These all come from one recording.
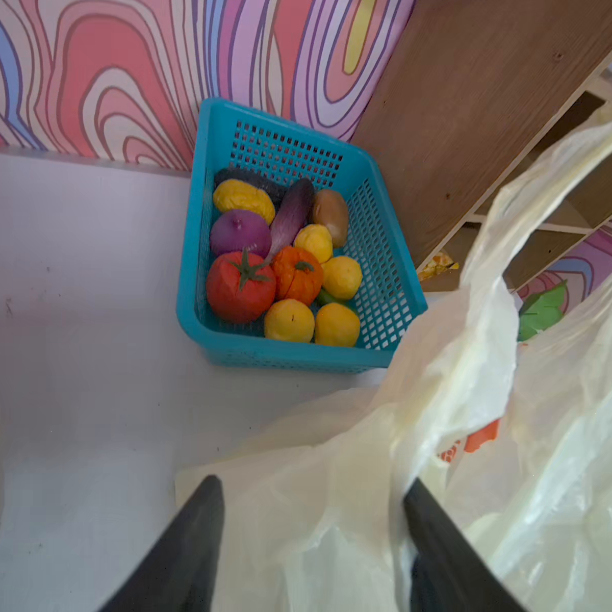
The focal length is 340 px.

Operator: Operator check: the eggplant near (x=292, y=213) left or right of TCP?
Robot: The answer is left.
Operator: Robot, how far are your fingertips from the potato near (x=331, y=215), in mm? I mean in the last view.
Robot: 441 millimeters away.
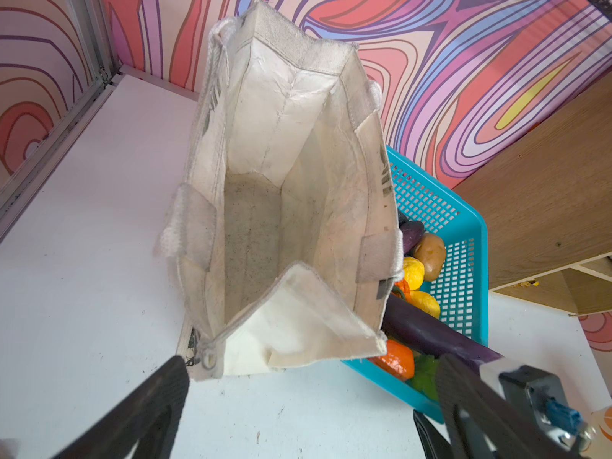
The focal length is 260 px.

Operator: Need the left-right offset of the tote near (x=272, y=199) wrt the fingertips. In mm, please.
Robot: Something like 63 millimeters to the left.
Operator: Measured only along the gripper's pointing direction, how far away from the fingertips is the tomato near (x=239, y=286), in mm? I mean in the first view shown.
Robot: About 260 millimeters along the axis.
